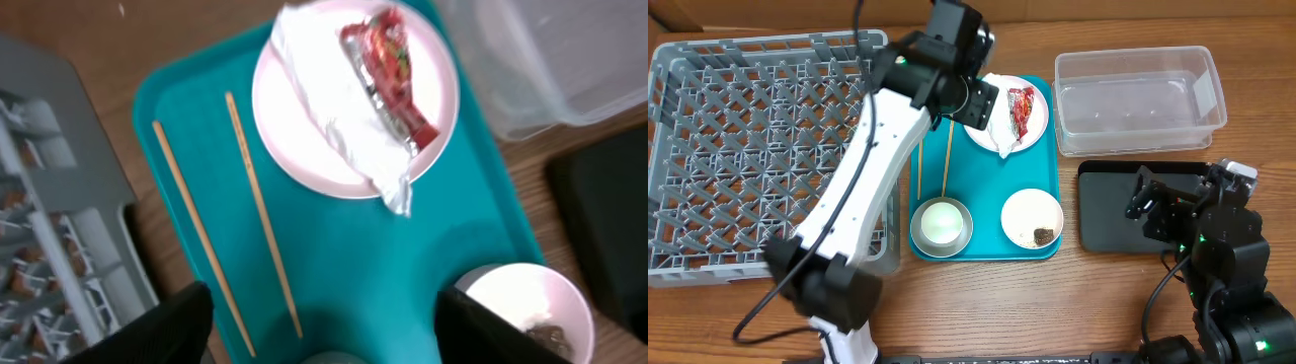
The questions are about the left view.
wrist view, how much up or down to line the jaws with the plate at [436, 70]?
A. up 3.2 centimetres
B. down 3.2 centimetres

A

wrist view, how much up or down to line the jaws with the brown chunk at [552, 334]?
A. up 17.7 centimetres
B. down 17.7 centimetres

B

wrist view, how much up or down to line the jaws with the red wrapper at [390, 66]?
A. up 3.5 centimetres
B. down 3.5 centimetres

A

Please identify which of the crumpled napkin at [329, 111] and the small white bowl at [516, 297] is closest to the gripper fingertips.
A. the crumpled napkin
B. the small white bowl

A

